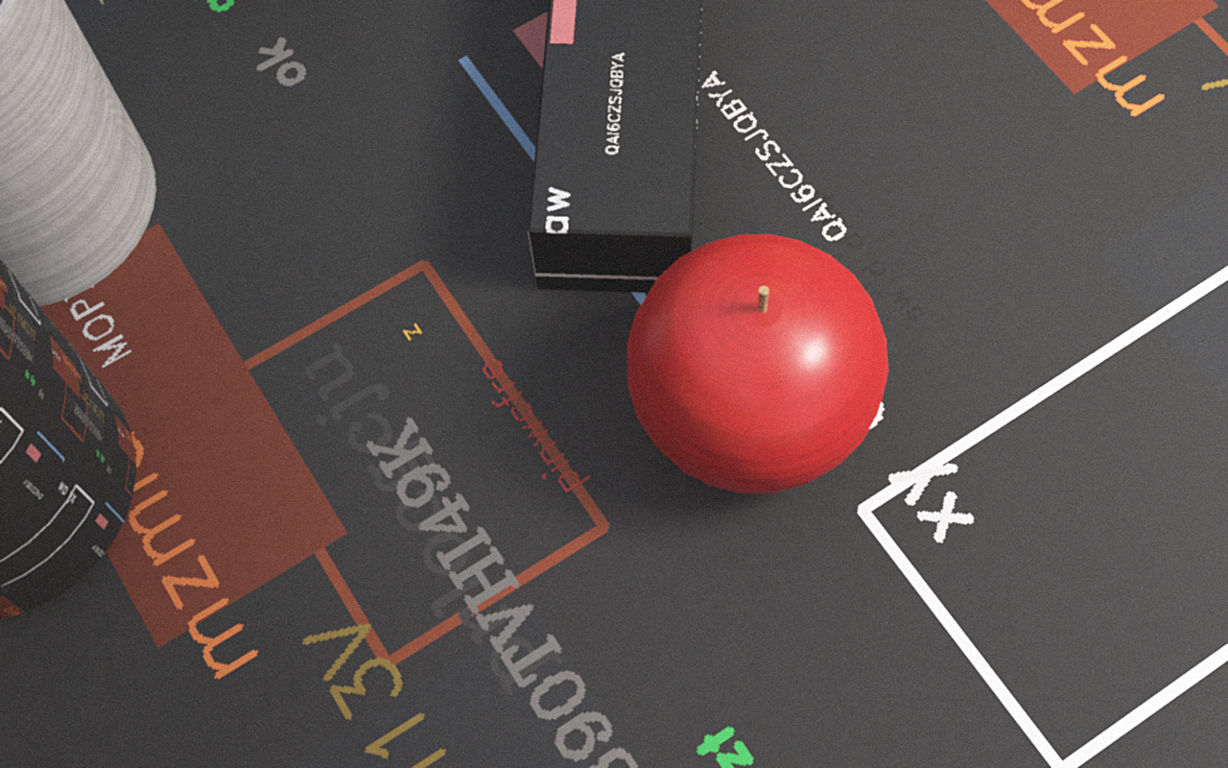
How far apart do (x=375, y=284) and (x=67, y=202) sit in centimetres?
9.2

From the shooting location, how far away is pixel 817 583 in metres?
0.44

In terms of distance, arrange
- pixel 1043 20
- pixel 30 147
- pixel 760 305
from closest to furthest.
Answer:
1. pixel 760 305
2. pixel 30 147
3. pixel 1043 20

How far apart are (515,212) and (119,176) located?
119 mm

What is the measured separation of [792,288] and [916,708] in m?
0.12

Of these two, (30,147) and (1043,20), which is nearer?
(30,147)

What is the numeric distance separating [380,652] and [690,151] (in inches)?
6.58

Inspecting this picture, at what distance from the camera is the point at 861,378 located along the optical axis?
1.333 ft

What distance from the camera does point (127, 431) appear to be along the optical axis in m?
0.45

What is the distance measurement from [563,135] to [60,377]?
15.6 centimetres

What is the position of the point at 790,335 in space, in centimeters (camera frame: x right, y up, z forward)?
(4.5, 1.2, 39.9)

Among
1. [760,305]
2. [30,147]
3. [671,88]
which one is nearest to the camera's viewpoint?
[760,305]

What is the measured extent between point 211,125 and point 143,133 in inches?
0.87

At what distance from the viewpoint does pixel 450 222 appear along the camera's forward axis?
49.1cm

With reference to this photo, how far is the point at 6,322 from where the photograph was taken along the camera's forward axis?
1.198 ft

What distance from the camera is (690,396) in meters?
0.40

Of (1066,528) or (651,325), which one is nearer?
(651,325)

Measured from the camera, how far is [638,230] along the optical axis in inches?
17.52

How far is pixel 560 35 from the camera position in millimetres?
474

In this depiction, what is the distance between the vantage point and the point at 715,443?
15.96 inches

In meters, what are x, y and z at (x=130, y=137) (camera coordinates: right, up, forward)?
(-0.147, 0.075, 0.479)

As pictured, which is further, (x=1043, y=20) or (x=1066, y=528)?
(x=1043, y=20)

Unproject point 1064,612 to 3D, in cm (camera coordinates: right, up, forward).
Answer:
(12.4, -6.3, 43.2)
